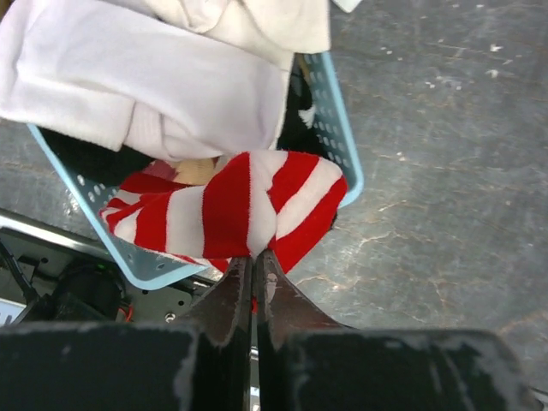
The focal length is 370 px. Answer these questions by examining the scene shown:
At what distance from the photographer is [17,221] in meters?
0.336

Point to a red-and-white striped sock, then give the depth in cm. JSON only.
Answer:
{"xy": [234, 206], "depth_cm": 13.9}

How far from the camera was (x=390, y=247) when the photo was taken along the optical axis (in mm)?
442

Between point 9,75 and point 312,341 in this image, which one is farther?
point 9,75

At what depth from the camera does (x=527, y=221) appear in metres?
0.476

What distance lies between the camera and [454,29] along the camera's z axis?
37.0 cm

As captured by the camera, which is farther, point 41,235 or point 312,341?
point 41,235

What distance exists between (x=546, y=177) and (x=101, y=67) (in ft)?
1.644

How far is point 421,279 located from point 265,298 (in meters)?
0.429

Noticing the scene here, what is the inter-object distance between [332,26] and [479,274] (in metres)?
0.363

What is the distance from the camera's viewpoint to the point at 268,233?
0.449ft

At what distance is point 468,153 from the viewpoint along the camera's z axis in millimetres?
423

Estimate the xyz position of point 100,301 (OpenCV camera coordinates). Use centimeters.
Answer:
(-15.4, 8.5, 32.0)

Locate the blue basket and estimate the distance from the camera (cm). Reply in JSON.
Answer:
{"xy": [344, 154], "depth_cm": 30.9}

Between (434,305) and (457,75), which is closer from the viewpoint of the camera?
(457,75)

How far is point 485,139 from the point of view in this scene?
1.384 ft

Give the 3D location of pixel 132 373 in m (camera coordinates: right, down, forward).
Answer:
(-0.012, 0.014, 0.030)

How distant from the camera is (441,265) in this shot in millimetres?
470

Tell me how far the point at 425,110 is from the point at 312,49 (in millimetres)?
212
